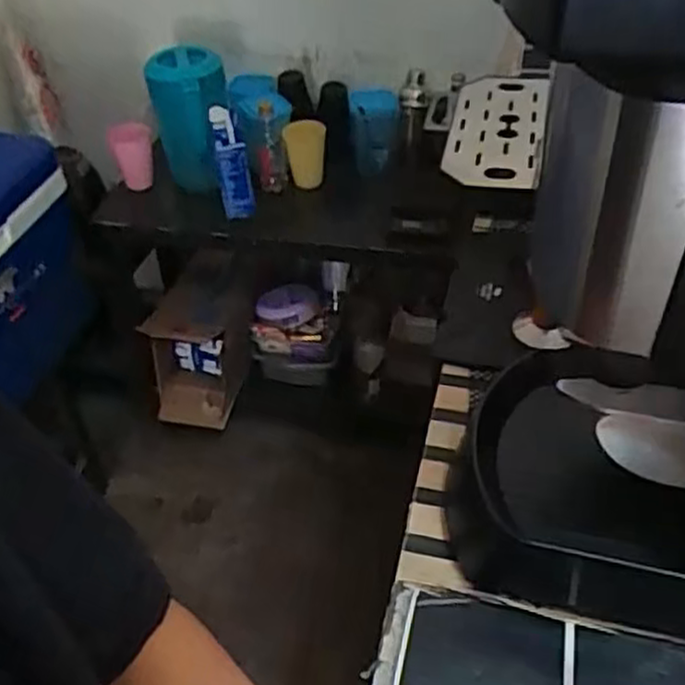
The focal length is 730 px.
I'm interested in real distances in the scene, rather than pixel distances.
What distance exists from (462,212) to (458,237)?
5.2 cm

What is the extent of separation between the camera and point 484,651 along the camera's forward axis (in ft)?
1.481

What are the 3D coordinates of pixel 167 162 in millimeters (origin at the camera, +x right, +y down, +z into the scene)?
(-330, -341, 1378)

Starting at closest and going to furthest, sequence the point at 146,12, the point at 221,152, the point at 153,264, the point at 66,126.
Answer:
the point at 221,152
the point at 146,12
the point at 66,126
the point at 153,264

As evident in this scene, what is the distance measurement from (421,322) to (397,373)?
0.464ft

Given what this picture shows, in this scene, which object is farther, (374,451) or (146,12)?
(374,451)

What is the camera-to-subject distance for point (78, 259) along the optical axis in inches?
58.51

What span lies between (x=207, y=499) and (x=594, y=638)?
1.314 metres

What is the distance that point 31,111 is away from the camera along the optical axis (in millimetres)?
1485

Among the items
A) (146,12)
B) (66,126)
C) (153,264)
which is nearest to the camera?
(146,12)

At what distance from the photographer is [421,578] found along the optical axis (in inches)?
19.30

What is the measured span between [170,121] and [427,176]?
0.475 metres

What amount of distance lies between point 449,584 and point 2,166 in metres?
1.026

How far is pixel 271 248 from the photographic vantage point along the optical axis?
138.6 cm

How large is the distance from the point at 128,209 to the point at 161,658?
1.175m

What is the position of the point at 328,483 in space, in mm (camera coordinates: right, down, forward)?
(-33, 320, 1660)

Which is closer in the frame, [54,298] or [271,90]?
[271,90]

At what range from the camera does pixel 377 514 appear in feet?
5.343

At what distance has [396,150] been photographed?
1.337 metres

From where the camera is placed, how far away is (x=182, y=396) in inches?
64.93

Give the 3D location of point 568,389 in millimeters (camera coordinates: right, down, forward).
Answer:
(133, 27, 430)

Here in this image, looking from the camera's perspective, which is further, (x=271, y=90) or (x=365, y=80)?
(x=365, y=80)

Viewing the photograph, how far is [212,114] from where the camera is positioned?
126.6 centimetres
